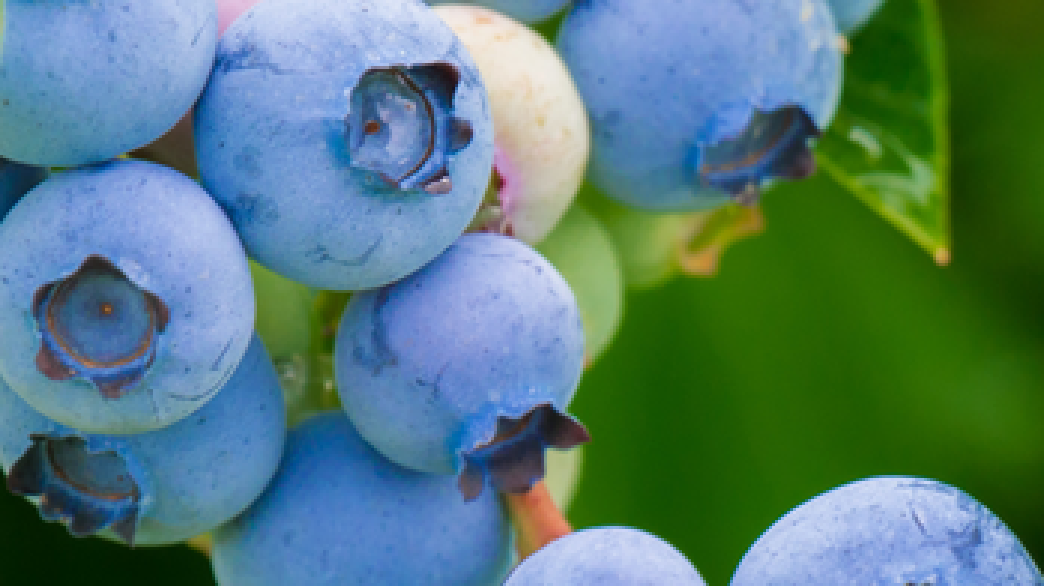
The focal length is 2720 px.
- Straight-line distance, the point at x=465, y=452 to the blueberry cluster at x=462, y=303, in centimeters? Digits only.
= 0.7
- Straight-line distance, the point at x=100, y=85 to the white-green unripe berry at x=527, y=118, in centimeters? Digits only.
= 2.3
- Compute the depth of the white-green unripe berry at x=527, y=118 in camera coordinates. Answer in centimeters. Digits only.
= 13.0
